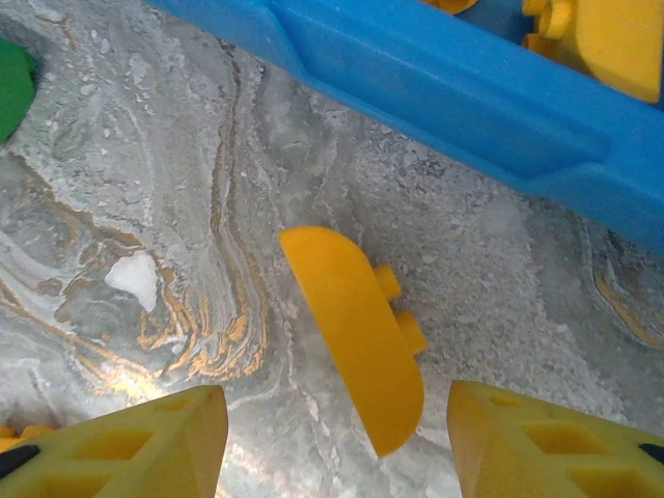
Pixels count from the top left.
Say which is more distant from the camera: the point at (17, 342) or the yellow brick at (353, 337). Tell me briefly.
It's the point at (17, 342).
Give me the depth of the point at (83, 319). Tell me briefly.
Looks like 14.6 centimeters.
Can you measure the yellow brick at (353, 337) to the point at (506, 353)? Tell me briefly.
Roughly 5.8 centimeters.
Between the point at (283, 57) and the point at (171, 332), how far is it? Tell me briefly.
9.8 centimeters
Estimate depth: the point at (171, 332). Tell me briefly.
The depth is 14.2 centimeters.
